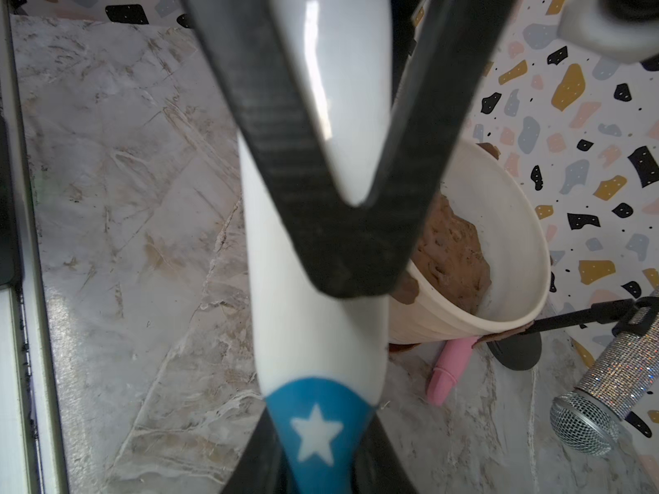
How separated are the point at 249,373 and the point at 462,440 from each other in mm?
293

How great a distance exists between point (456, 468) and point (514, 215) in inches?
11.88

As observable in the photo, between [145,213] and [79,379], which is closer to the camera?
[79,379]

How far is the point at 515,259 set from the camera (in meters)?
0.326

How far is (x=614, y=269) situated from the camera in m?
0.486

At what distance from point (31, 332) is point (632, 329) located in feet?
1.957

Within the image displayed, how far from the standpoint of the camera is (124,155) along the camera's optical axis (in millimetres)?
342

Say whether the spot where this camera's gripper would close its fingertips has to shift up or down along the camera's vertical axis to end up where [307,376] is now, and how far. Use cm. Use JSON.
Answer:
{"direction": "up", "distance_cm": 2.3}

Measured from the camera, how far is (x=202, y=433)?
273 millimetres

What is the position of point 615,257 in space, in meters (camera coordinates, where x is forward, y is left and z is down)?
(0.481, -0.478, 0.016)

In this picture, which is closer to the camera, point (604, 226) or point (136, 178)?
point (136, 178)

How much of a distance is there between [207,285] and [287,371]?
296 mm

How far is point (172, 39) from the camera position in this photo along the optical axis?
0.435 metres

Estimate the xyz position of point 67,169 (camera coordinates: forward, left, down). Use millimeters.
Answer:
(312, 307, -85)

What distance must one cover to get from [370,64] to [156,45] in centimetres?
52.1

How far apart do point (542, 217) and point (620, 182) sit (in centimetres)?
11.7

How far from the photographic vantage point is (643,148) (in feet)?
1.400

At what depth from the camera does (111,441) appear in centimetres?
24.6

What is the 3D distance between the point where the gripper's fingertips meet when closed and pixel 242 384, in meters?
0.243

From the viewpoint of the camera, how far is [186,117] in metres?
0.395

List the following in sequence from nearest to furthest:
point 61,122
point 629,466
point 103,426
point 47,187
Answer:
point 103,426 → point 47,187 → point 61,122 → point 629,466

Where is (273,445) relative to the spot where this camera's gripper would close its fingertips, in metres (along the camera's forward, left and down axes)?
(-0.028, 0.011, -0.005)

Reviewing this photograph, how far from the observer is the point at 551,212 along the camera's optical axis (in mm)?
538

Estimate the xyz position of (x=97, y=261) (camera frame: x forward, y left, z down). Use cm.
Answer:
(29.1, 25.2, 1.5)

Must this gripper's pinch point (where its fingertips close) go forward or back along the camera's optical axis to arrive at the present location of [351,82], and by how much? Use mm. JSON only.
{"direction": "back", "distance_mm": 36}

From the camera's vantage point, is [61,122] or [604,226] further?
[604,226]

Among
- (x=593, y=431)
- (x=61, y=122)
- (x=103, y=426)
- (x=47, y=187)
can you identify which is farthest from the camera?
(x=61, y=122)
